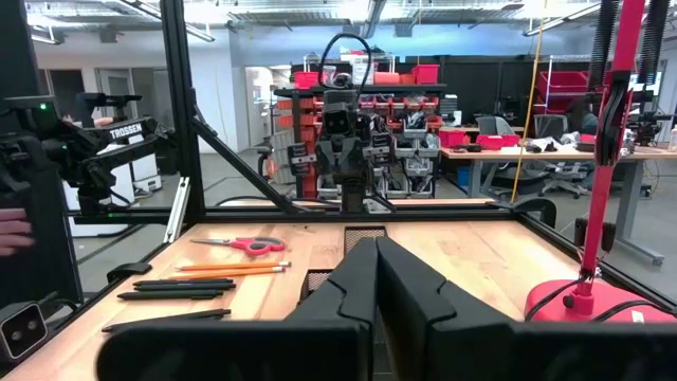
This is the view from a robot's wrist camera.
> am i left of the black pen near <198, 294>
No
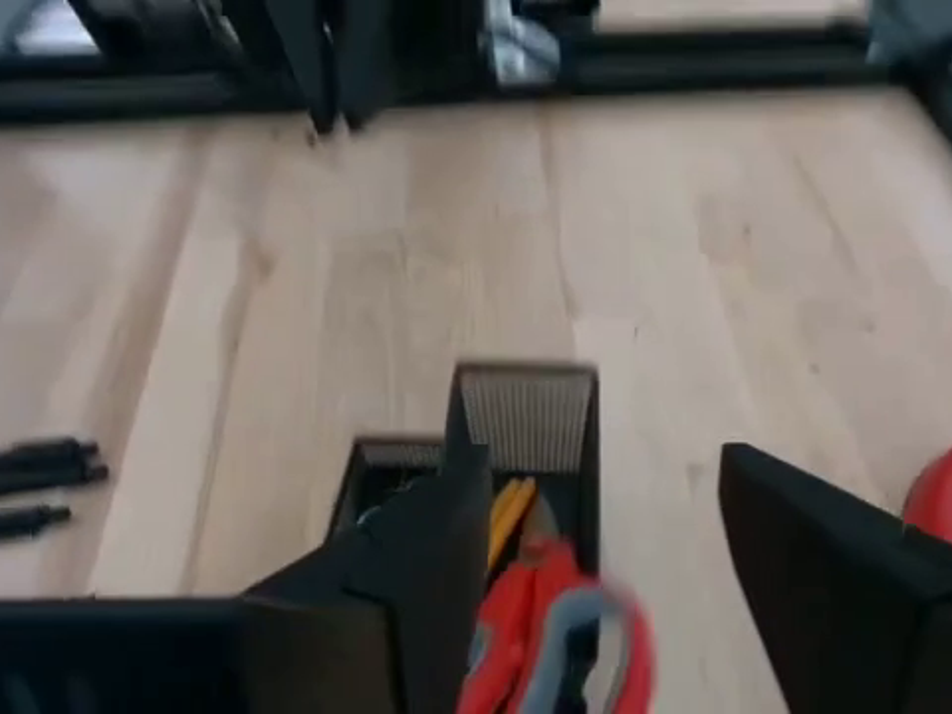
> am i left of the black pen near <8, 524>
No
